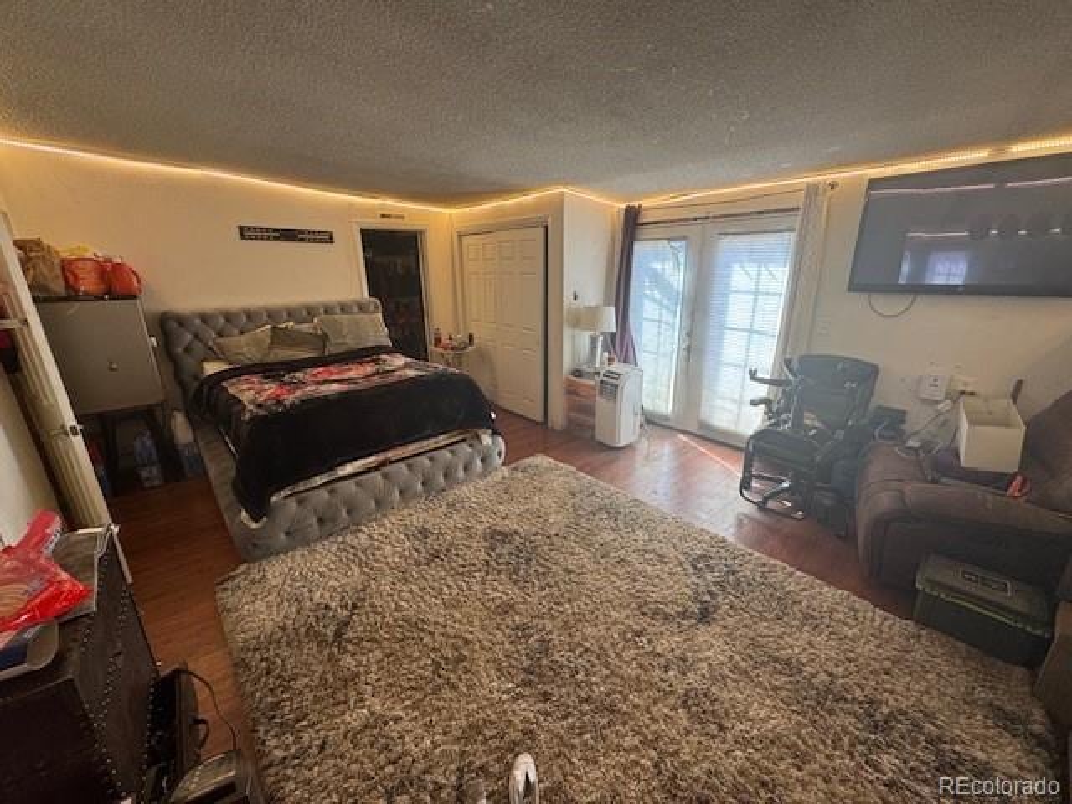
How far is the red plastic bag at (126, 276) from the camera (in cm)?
281.1
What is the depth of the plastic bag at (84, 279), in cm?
268.6
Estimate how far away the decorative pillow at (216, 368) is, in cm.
333.9
